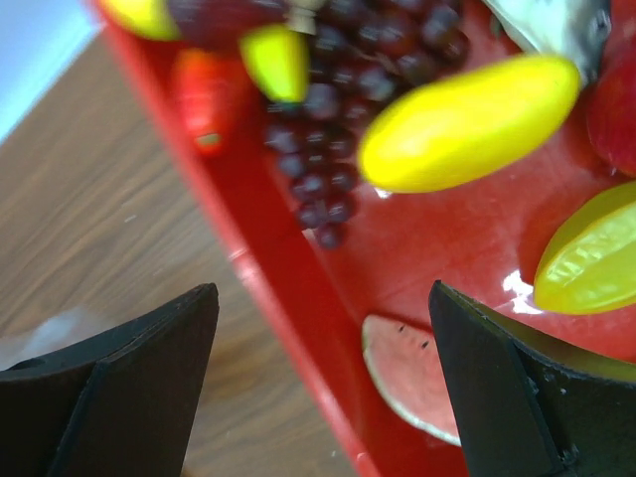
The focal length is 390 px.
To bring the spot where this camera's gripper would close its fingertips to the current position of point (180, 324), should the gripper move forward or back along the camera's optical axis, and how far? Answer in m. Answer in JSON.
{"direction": "back", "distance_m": 0.038}

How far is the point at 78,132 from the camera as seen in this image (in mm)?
354

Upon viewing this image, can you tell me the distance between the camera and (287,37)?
20.2 centimetres

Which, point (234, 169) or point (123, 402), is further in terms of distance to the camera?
point (234, 169)

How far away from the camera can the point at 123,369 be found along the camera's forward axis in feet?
0.266

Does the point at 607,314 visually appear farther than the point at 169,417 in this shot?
Yes

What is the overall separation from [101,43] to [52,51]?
0.189ft

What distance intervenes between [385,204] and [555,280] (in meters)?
0.115

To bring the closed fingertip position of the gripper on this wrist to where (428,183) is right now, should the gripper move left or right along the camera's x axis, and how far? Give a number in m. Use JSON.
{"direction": "right", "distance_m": 0.059}

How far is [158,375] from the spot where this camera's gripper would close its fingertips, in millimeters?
68

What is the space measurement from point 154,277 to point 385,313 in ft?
0.705

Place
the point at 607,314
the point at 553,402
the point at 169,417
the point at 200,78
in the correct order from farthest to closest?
the point at 607,314, the point at 200,78, the point at 169,417, the point at 553,402

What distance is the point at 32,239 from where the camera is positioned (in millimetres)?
400

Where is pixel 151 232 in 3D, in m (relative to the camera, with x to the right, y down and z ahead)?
(-0.157, -0.011, 0.350)

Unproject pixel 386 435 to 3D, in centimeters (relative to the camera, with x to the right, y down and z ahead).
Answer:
(4.0, 12.9, 26.2)

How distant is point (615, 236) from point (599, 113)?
0.062m

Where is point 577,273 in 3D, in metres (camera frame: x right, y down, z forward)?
(0.136, 0.016, 0.209)

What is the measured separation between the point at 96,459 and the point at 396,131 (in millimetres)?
188

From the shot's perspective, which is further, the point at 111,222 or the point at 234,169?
the point at 111,222

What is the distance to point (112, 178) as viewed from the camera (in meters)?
0.352

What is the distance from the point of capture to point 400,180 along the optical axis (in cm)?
22.3

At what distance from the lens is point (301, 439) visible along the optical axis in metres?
0.345

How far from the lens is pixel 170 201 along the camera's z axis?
0.337 m

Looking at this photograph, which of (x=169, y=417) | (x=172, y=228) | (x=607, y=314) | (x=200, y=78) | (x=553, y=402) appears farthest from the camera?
(x=172, y=228)

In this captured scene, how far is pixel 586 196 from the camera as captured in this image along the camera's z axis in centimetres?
23.5

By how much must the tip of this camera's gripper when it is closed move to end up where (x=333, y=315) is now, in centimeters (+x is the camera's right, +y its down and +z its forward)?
(0.7, 3.2, 12.8)
